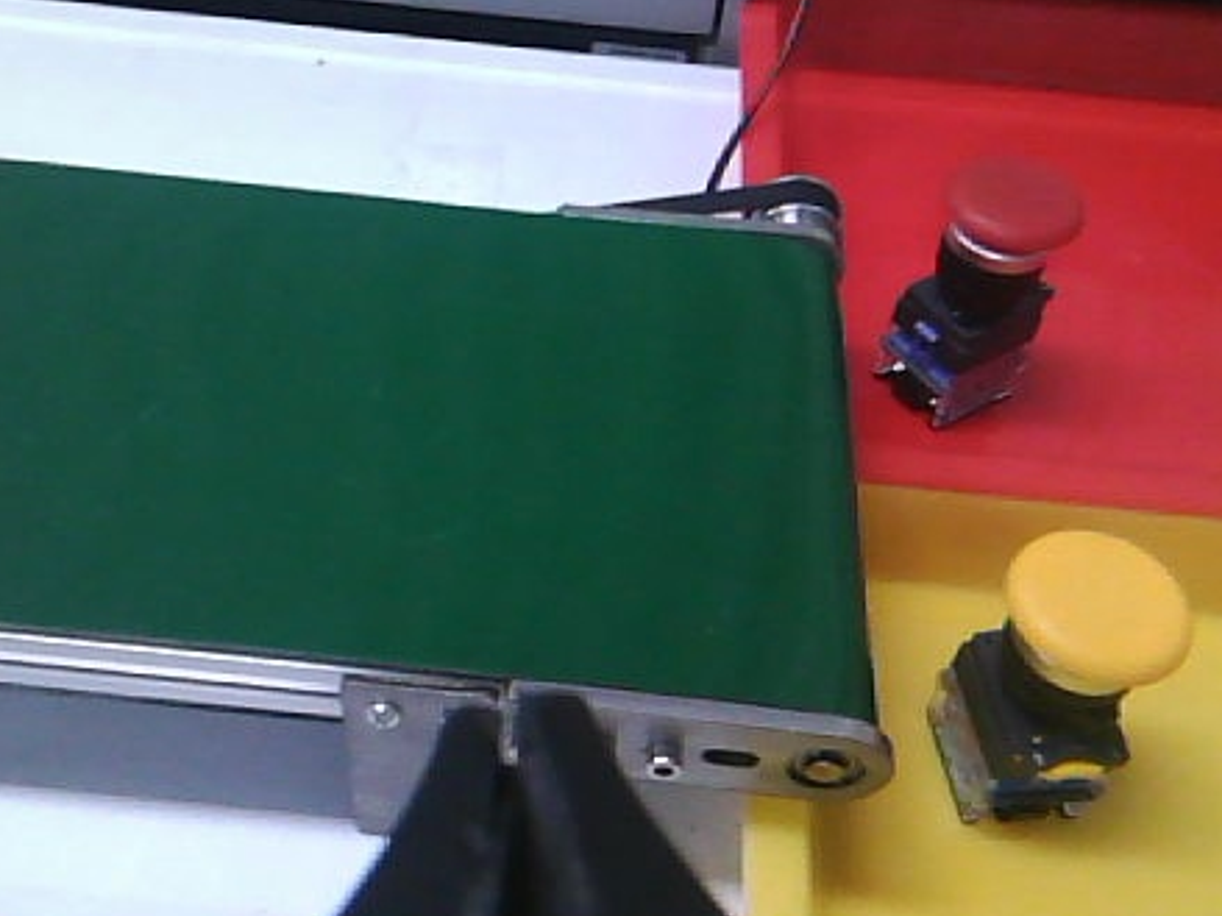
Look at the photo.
straight-line distance the yellow button near 1098,608 to the red tray near 1215,371: 18.8 centimetres
the yellow button near 1098,608 width, estimated: 3.7 centimetres
width (the red button near 1017,204): 3.5 centimetres
